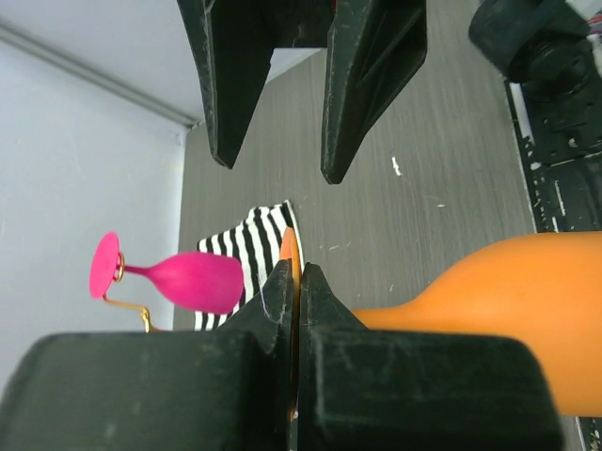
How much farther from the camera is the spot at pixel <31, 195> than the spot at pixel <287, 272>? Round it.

21 inches

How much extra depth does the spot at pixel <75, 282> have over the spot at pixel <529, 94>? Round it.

11 inches

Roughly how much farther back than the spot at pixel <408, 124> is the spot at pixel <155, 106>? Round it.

15 inches

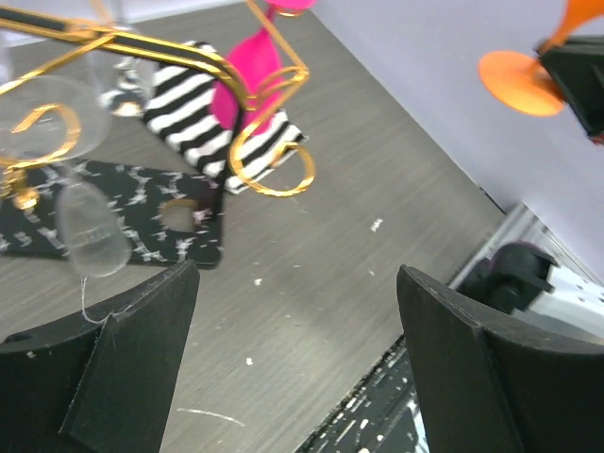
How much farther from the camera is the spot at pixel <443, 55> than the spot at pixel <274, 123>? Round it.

4 inches

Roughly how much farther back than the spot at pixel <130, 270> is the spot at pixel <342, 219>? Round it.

6 inches

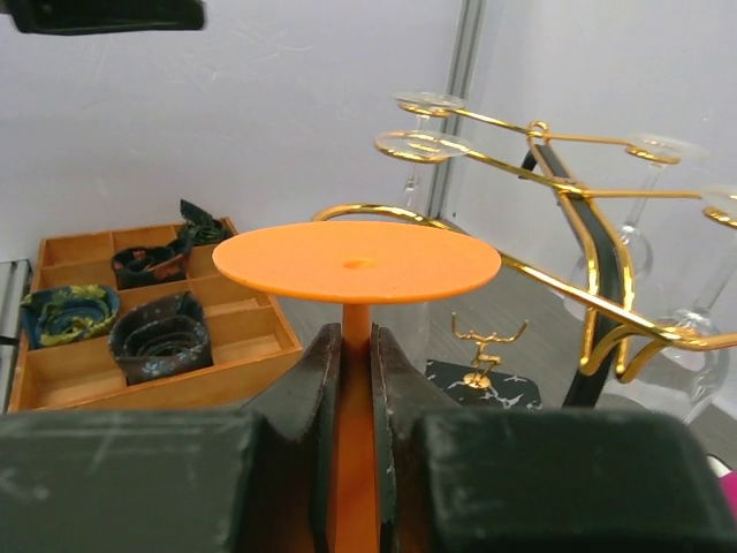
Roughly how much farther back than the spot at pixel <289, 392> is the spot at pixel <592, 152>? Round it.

22 inches

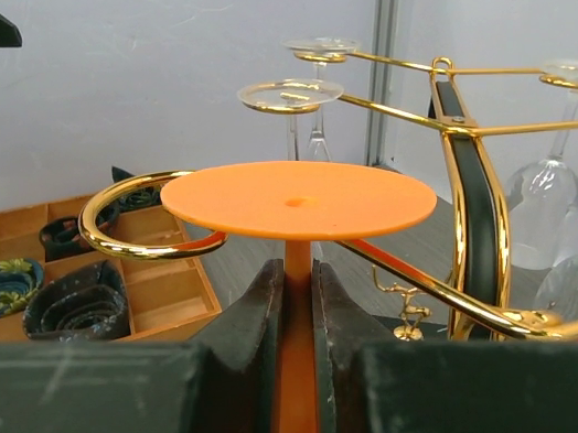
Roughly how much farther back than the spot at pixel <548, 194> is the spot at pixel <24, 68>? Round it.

9 inches

